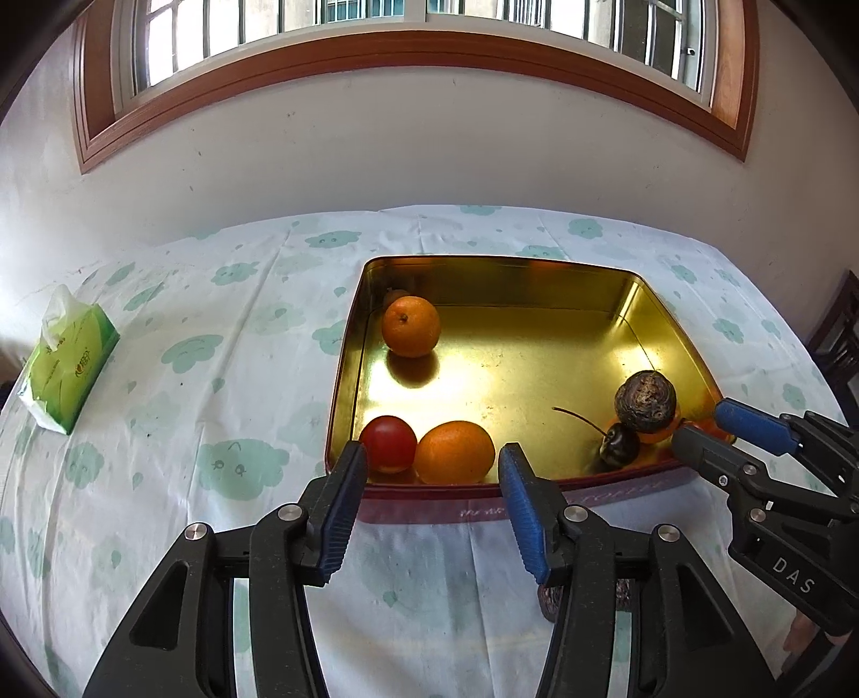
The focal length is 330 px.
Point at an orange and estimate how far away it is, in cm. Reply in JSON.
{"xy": [411, 326], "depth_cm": 21.8}
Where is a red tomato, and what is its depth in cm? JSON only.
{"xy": [388, 444], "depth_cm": 16.2}
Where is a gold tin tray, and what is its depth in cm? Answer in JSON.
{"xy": [537, 354], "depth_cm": 24.2}
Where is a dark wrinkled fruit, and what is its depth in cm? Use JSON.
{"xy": [642, 403], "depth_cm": 15.4}
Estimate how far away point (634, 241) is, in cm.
40.5
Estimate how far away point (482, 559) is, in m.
0.145
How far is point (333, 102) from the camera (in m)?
0.391
